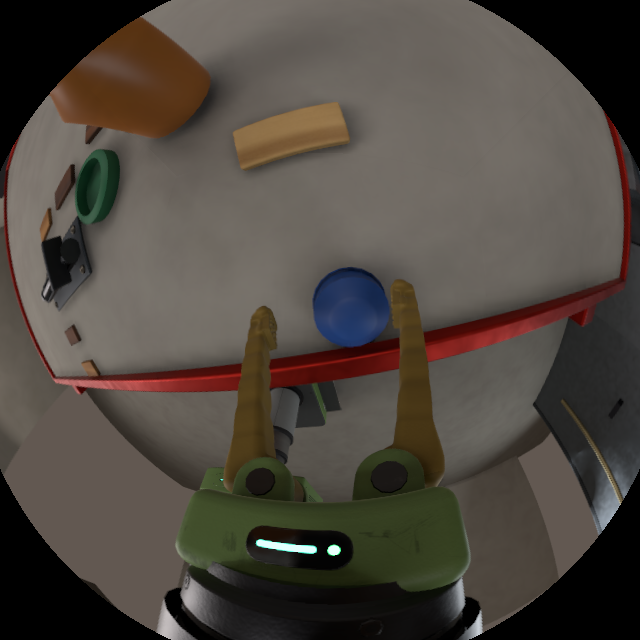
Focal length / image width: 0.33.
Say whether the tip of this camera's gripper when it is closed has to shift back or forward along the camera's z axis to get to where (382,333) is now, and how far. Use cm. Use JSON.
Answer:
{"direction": "forward", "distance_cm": 5.5}

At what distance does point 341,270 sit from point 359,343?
2.77 inches

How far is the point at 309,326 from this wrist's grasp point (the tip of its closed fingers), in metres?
0.061

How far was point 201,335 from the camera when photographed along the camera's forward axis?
24.1 cm

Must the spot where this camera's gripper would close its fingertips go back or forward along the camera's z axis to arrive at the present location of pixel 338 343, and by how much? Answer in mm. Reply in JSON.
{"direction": "forward", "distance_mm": 29}

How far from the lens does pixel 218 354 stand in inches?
9.96

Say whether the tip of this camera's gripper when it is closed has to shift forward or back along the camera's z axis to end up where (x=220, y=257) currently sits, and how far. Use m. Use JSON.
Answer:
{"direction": "forward", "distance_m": 0.024}

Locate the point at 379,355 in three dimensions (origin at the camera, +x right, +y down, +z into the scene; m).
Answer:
(0.061, 0.037, 0.211)

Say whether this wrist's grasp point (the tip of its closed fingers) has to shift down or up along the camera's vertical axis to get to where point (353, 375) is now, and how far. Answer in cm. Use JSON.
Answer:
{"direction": "down", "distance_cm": 7.2}

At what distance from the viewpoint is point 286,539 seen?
22mm

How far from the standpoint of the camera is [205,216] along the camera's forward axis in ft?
0.580

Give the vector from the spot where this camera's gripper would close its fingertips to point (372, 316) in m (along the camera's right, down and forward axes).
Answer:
(0.035, 0.009, 0.002)

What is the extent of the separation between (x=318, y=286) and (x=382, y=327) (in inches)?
2.84

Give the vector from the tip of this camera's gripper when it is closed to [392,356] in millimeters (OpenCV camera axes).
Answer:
(66, 50, 38)

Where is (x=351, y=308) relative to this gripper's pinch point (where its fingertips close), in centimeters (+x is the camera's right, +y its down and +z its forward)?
(1.6, 0.2, 0.0)

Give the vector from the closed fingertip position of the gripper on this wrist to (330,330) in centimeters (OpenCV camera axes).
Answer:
(0.0, 2.1, 1.4)

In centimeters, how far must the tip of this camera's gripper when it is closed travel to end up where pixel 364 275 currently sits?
4.4

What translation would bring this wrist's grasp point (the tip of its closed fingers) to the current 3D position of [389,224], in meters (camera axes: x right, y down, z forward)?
(0.055, -0.076, 0.003)

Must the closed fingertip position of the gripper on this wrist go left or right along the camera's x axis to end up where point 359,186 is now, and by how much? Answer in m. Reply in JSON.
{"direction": "right", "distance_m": 0.026}

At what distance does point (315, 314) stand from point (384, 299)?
0.063 meters
